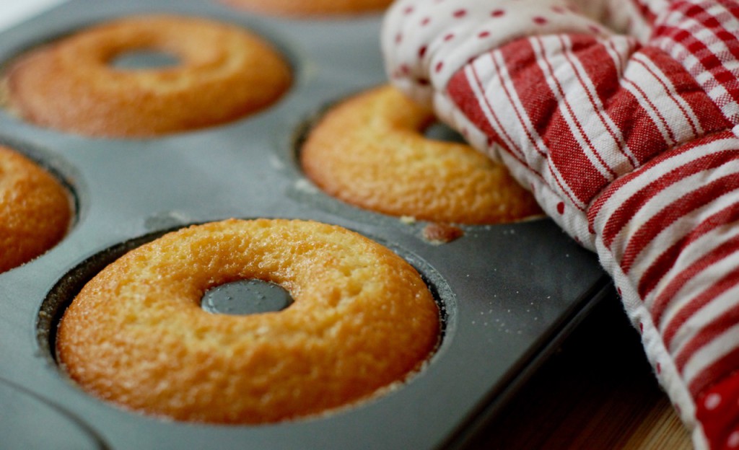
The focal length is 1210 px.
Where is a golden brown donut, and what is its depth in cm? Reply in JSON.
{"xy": [249, 353], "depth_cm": 24.5}
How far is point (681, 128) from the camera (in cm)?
26.1
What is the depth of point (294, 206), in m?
0.305
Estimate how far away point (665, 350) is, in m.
0.249
